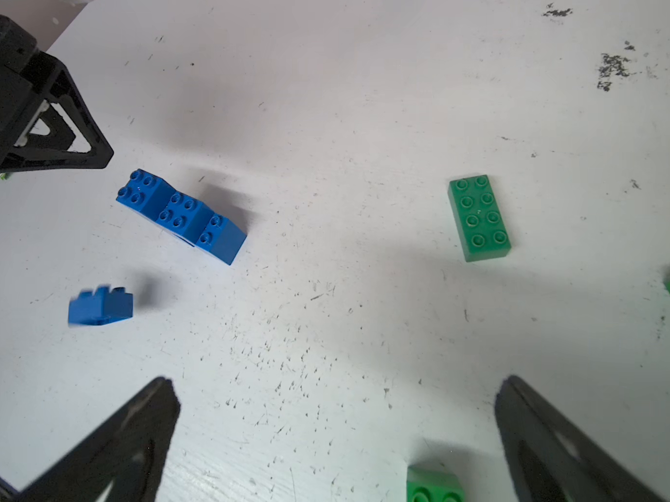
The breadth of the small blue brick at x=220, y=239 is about 4 cm.
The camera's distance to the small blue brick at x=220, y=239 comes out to 29 cm.
